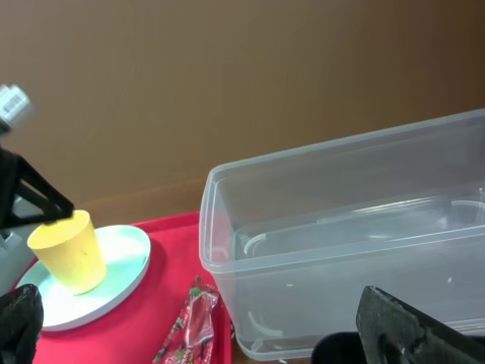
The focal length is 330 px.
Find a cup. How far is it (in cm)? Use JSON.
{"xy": [62, 242], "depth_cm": 36.3}
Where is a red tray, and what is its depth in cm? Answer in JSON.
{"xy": [123, 339], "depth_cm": 33.0}
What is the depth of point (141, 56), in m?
0.554
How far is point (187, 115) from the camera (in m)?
0.590
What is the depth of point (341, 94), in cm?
55.4
